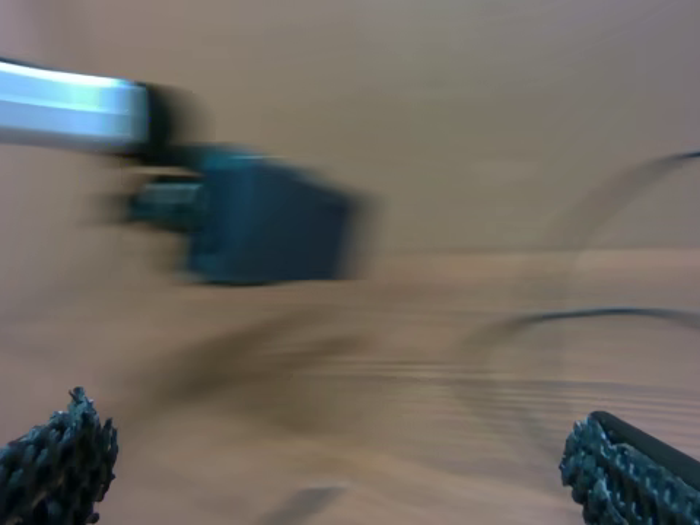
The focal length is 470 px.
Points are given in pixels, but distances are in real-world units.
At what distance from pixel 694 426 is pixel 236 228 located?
33.8cm

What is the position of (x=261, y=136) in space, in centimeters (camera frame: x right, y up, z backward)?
(-14.4, 20.6, -77.1)

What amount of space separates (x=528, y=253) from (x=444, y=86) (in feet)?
0.785

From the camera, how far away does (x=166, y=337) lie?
629 mm

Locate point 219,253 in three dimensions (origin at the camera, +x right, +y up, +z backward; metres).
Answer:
(-0.091, 0.007, -0.331)

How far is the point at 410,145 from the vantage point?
0.647 m

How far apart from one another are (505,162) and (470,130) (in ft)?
0.196

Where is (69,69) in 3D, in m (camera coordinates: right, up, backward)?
(-0.562, 0.387, -0.939)

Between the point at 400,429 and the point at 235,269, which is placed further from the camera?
the point at 400,429

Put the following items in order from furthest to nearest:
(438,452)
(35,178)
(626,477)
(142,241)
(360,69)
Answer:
(142,241)
(35,178)
(360,69)
(438,452)
(626,477)

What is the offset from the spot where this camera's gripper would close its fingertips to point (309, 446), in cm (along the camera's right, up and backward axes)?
(-3.2, -11.4, -28.6)

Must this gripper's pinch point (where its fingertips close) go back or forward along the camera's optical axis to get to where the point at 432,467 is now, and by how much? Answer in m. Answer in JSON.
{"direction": "forward", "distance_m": 0.240}

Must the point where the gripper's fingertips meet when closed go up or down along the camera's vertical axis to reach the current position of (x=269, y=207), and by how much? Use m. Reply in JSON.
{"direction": "up", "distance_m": 0.073}

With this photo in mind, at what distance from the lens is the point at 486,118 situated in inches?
22.91

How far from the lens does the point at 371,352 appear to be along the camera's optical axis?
48.9 cm

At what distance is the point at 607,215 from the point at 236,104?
22.43 inches

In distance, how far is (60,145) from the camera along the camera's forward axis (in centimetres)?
36.2

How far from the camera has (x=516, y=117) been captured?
562 millimetres

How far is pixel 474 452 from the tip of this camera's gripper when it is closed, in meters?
0.279

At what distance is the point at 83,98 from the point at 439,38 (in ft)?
1.325

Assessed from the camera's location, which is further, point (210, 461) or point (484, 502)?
point (210, 461)

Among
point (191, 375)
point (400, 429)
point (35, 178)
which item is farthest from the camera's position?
point (35, 178)

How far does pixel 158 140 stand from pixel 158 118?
0.059 ft

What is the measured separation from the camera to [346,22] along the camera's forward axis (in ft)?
2.035

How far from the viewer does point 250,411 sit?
0.442m

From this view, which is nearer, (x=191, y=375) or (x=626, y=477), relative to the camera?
(x=626, y=477)

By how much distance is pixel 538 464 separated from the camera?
1.036 ft
